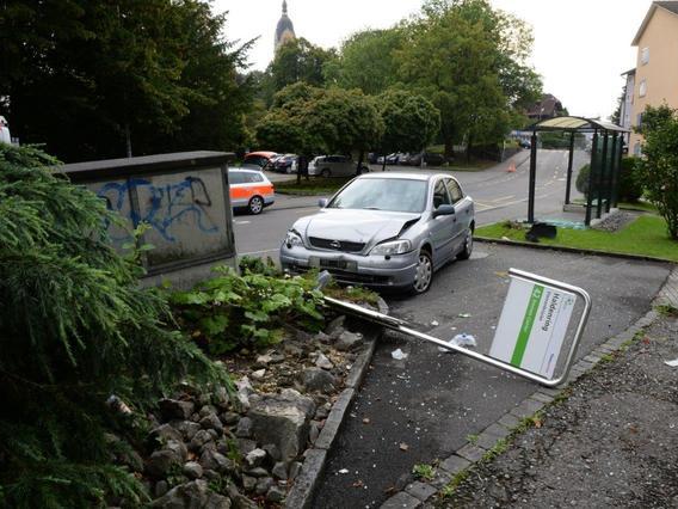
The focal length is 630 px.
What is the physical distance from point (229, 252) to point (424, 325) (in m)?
2.47

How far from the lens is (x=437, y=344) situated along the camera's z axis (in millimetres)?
6430

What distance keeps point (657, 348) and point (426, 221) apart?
3.50m

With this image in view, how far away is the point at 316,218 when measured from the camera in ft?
29.7

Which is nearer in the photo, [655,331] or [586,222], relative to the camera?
[655,331]

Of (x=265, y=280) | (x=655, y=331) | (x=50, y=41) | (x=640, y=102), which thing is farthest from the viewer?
(x=640, y=102)

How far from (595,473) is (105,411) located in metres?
3.24

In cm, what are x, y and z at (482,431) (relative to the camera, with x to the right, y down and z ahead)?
(110, 136, 484)

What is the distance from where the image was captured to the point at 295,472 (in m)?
4.01

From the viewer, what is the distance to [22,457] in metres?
2.25

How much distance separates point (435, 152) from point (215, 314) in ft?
203

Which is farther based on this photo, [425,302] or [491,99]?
[491,99]

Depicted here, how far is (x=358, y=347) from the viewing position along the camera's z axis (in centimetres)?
632

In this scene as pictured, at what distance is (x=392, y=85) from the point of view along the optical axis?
6521 centimetres

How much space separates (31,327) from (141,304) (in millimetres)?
662

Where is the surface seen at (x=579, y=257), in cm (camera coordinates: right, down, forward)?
(493, 6, 1292)

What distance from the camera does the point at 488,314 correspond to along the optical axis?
8.17 m

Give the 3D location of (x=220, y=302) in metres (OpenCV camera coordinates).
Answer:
(-1.11, 0.45, 5.91)

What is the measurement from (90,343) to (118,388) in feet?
0.77

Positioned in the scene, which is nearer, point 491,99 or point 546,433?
point 546,433

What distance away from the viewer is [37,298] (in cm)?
219

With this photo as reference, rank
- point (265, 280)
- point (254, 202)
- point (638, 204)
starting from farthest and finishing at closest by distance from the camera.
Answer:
point (638, 204) > point (254, 202) > point (265, 280)

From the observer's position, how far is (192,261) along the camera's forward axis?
6758mm
